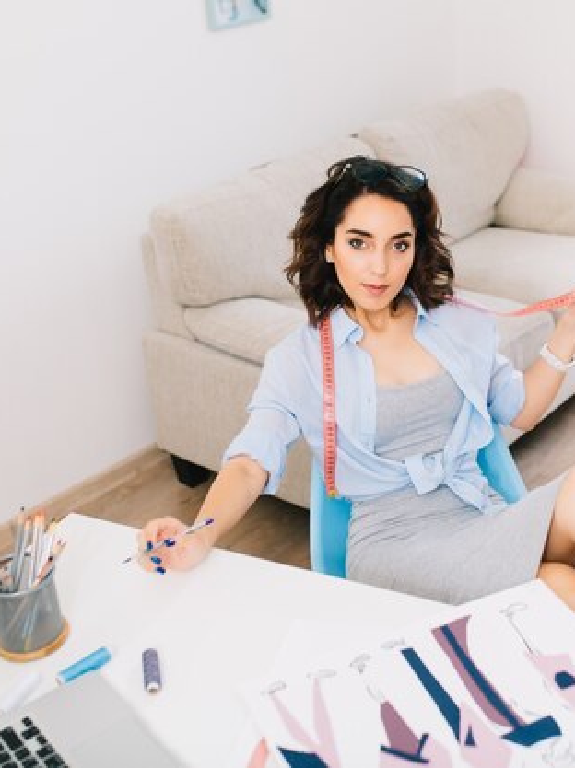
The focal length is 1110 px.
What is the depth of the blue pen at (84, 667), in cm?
137.4
